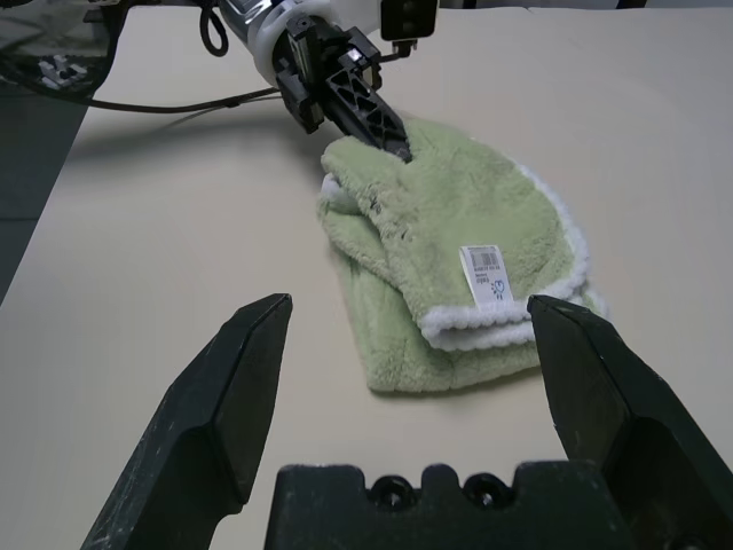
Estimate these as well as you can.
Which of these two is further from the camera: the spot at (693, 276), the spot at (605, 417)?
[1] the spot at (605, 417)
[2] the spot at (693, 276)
[2]
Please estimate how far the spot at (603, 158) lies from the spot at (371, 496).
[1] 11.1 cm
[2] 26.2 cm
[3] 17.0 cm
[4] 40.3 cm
[4]
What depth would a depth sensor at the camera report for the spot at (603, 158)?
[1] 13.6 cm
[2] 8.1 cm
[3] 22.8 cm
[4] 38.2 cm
[4]
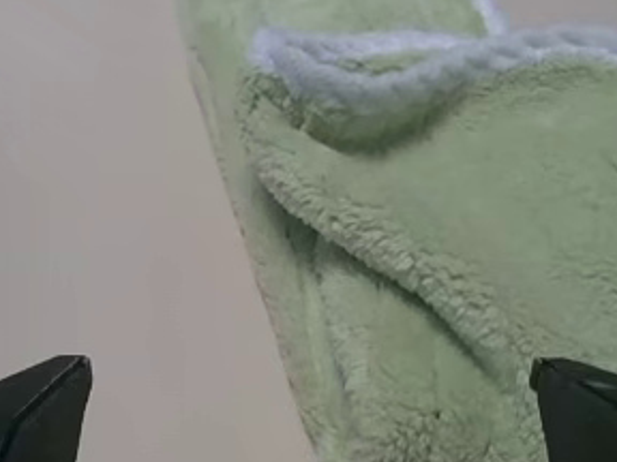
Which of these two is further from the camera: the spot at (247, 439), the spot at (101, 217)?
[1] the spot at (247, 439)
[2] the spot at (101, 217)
[2]
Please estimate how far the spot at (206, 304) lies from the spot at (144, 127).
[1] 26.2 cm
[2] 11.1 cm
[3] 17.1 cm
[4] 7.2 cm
[4]
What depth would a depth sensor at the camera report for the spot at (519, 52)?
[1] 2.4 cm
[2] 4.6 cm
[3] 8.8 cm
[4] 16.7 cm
[4]
